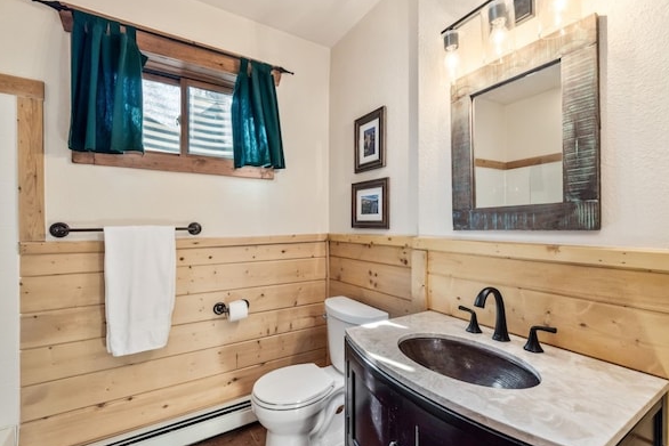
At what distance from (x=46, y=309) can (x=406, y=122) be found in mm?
1977

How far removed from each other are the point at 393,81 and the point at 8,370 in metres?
2.32

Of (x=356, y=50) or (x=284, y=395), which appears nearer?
(x=284, y=395)

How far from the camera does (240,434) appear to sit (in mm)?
1827

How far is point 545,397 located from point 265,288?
63.0 inches

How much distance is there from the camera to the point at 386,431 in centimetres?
86

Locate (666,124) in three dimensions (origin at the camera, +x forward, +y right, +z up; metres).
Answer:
(0.81, 0.86, 0.25)

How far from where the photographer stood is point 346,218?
209 cm

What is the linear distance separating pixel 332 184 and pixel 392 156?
1.99 feet

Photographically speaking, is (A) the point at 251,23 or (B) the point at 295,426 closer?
(B) the point at 295,426

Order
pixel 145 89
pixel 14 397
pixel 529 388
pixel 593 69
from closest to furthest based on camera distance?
pixel 529 388 → pixel 593 69 → pixel 14 397 → pixel 145 89

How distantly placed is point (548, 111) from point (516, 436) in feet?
3.18

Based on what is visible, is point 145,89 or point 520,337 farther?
point 145,89

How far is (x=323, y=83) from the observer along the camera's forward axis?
89.7 inches

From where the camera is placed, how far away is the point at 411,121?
1625mm

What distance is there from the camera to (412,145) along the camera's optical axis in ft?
5.32

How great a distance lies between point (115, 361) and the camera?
1558mm

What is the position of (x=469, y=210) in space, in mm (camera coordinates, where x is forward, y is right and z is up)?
(1267, 553, 51)

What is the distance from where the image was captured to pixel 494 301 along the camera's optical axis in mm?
1167

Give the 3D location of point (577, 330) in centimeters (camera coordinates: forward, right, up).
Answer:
(95, 75, -33)

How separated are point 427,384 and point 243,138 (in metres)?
1.63

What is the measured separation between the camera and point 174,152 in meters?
1.77

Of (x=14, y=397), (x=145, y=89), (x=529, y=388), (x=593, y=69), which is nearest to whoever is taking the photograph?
(x=529, y=388)
